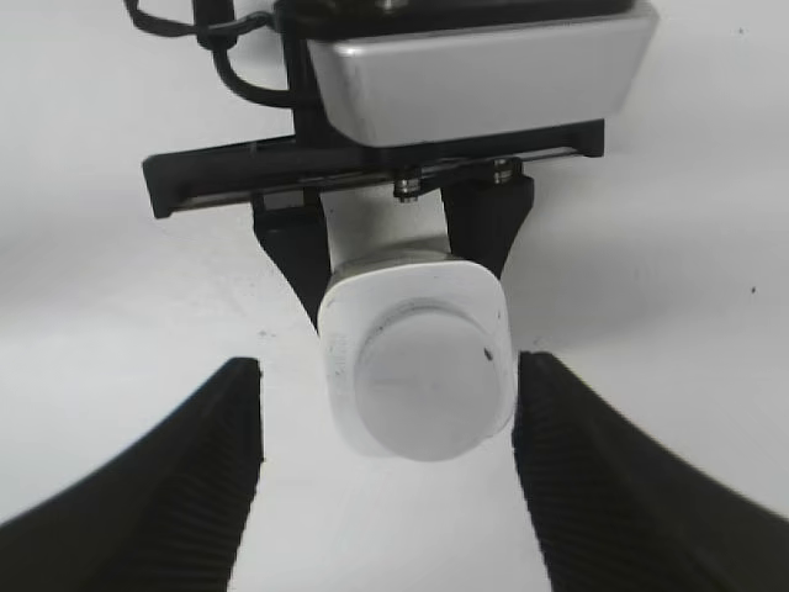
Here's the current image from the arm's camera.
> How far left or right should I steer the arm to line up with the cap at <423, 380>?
It's 8 millimetres to the right.
